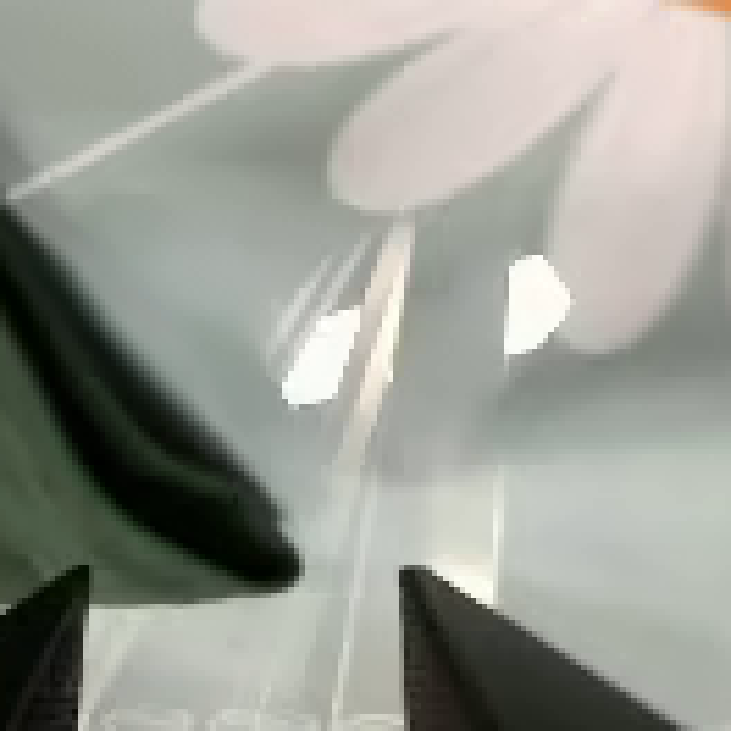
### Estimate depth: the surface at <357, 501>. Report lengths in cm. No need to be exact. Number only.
21

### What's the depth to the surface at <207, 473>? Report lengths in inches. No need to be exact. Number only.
8

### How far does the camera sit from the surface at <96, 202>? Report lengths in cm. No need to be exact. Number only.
18

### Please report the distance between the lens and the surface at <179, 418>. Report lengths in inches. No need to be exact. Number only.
8

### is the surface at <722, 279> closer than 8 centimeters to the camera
no

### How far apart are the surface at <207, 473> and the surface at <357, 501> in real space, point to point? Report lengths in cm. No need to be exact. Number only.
3

